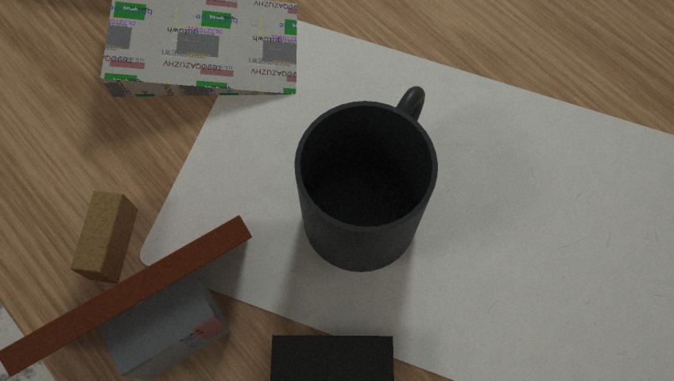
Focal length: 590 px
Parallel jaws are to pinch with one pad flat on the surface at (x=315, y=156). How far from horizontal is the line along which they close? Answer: 0°
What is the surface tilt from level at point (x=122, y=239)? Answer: 90°
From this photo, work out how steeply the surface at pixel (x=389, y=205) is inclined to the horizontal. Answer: 0°
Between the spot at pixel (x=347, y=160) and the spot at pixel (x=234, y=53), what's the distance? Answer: 12.3cm
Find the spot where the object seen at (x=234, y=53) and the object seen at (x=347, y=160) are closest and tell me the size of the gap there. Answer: 6.6cm
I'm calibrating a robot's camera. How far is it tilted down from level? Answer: 69°
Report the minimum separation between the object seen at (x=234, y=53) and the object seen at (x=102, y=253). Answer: 8.6cm
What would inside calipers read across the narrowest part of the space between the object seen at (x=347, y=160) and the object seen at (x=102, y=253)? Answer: 11.2cm
